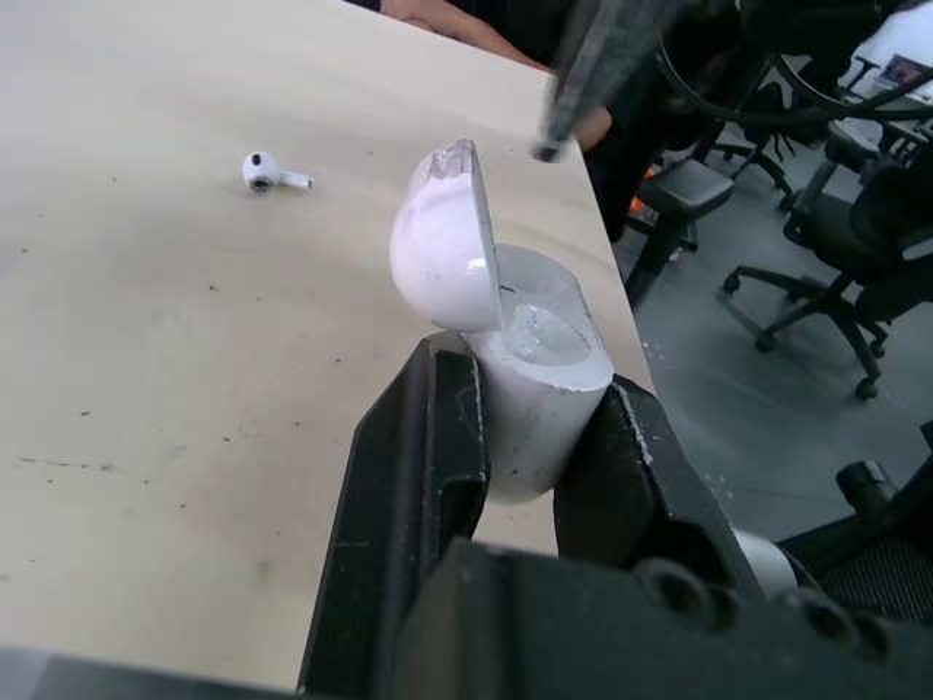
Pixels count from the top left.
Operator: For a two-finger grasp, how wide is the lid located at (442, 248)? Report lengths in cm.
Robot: 1.3 centimetres.
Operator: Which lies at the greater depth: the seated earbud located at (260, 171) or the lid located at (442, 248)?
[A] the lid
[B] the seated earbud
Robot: B
